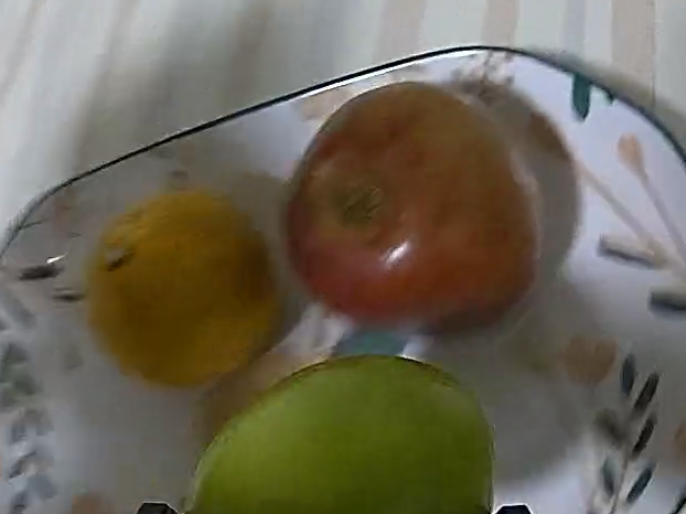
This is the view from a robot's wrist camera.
Cutting away the image from the bottom up, is the dark red apple seen at (x=413, y=225) gone before the green apple seen at (x=339, y=503)? Answer: no
Which border of the frame, left or right, lies nearest the oval leaf-patterned plate seen at (x=602, y=388)? Answer: right
Suppose two copies of the oval leaf-patterned plate seen at (x=602, y=388) slid sideways at the same speed in opposite directions. Which way, left or right, is the one that exits the photo first going? Answer: right
